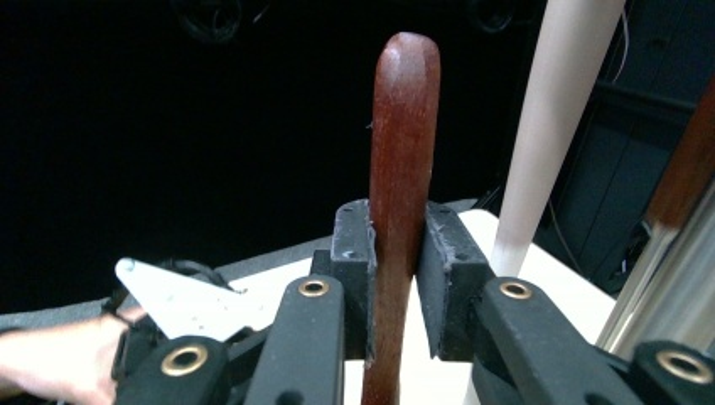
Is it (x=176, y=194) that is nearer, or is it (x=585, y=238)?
(x=176, y=194)

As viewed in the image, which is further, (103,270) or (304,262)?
(103,270)

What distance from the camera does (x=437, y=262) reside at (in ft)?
0.255

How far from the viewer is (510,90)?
1.368 meters

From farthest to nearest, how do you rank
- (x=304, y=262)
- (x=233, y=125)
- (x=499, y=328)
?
1. (x=233, y=125)
2. (x=304, y=262)
3. (x=499, y=328)

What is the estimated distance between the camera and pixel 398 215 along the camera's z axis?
86mm

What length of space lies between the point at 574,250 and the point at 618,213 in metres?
0.229

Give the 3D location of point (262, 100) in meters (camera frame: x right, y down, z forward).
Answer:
(-0.266, -0.286, 1.027)

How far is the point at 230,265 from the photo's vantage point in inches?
48.34

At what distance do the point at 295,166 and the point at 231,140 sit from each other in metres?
0.213

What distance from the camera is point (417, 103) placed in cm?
7.7

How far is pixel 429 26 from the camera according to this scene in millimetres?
1131

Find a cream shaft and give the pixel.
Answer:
(557, 127)

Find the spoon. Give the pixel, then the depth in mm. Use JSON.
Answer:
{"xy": [403, 194], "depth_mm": 84}

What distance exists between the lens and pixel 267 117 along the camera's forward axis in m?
1.056

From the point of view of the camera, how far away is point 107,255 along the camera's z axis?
105.2cm

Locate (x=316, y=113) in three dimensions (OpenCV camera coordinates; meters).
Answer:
(-0.124, -0.268, 1.115)

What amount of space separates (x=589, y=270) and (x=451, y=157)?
0.660 meters

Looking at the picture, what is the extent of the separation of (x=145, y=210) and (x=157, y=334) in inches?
36.02
